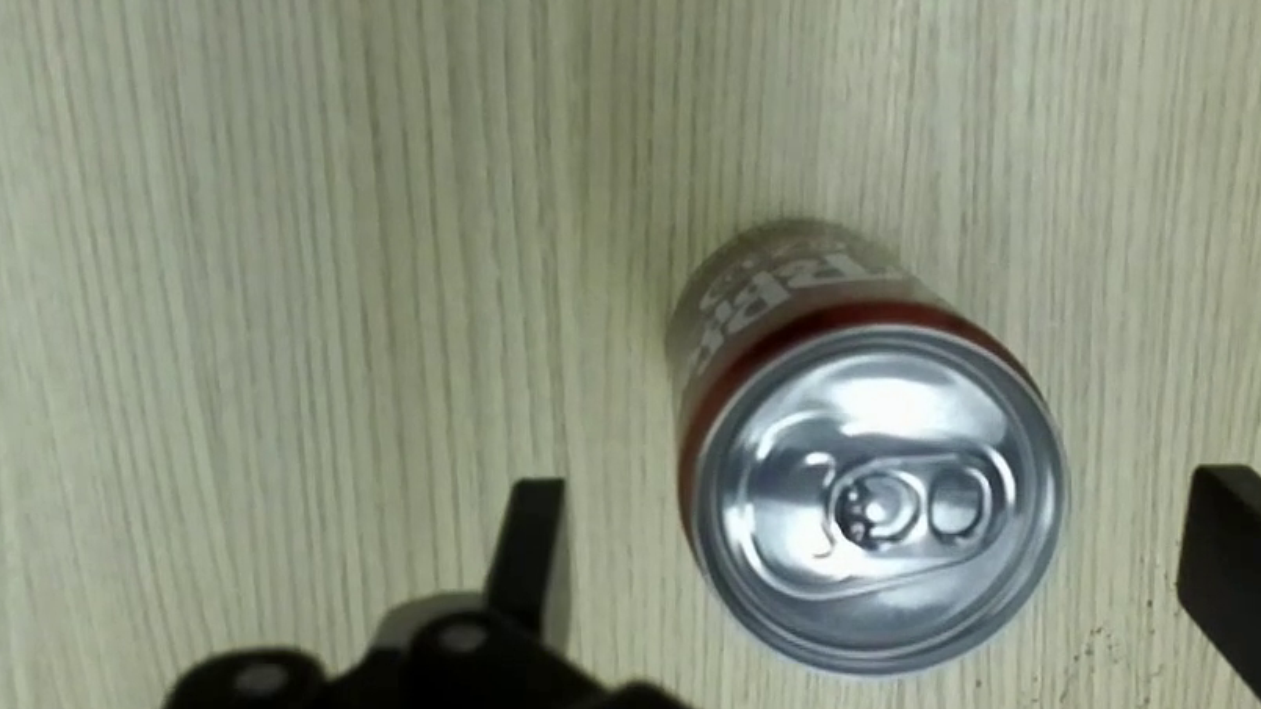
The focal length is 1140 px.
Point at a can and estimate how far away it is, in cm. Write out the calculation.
Pixel: (871, 445)
Edge pixels: (724, 603), (960, 315)
Span in the image = √((960 - 724)² + (603 - 315)²) = 372 px
Real span ≈ 5.6 cm
Depth = focal length · real span / span in the image = 1140 · 5.6 / 372 = 17.2 cm
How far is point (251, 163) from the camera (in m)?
0.256
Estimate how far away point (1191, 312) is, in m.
0.268
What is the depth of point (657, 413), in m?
0.273
